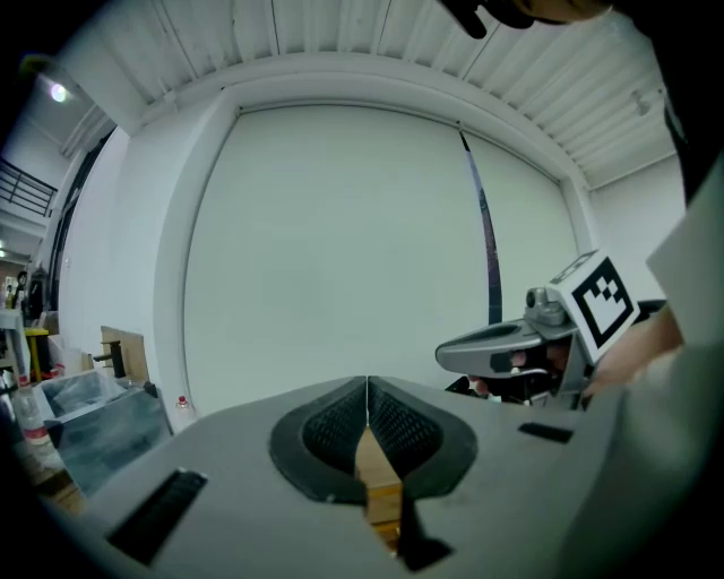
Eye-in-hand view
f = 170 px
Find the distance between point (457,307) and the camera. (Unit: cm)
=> 85.8 centimeters.
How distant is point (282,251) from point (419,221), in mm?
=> 718 millimeters.
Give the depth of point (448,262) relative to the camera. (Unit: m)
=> 0.869 meters.
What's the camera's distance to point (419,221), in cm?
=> 86.0 centimeters.
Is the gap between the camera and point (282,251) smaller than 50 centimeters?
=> No.
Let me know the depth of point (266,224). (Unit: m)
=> 0.737 meters.
